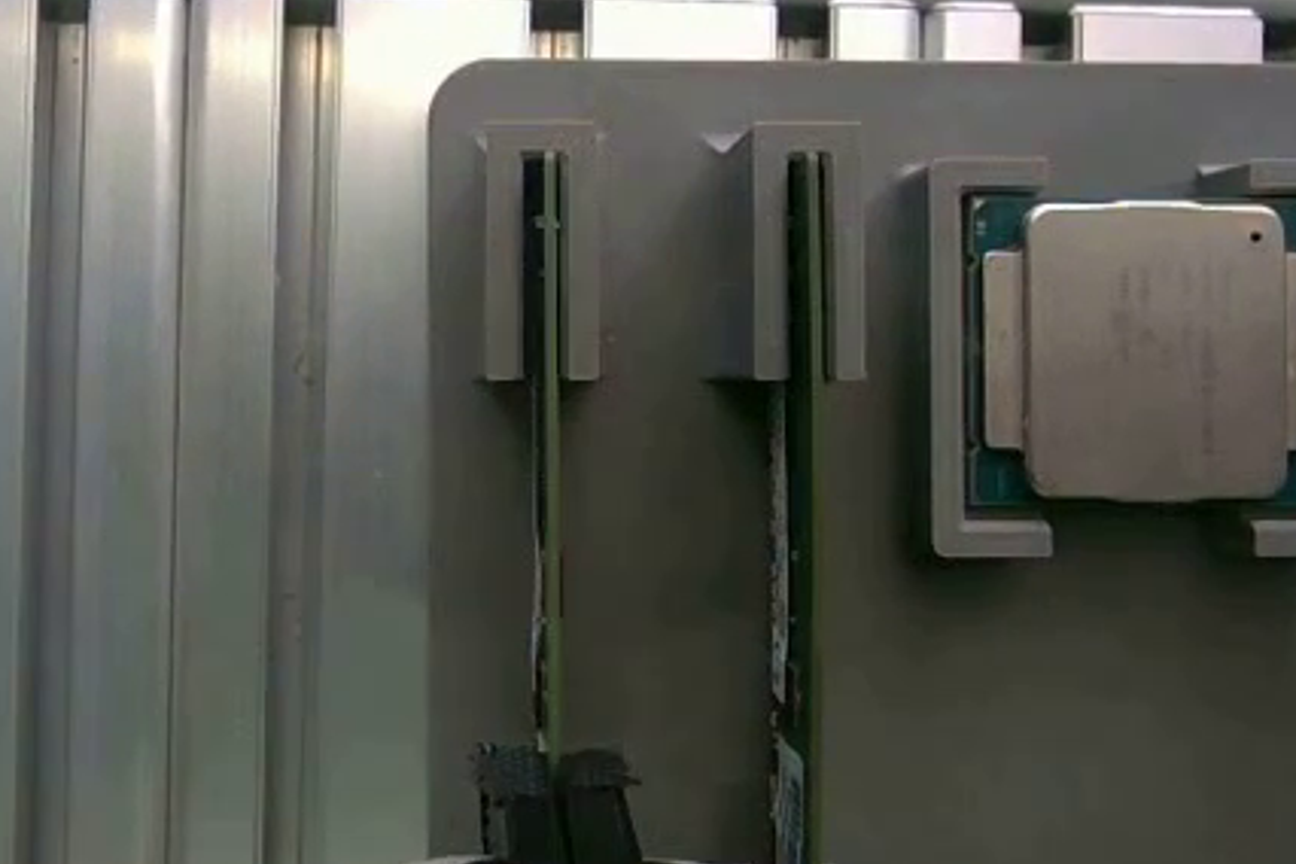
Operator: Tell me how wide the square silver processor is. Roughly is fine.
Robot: Close to 4 centimetres.
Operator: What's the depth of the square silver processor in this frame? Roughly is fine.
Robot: Looks like 17 centimetres.
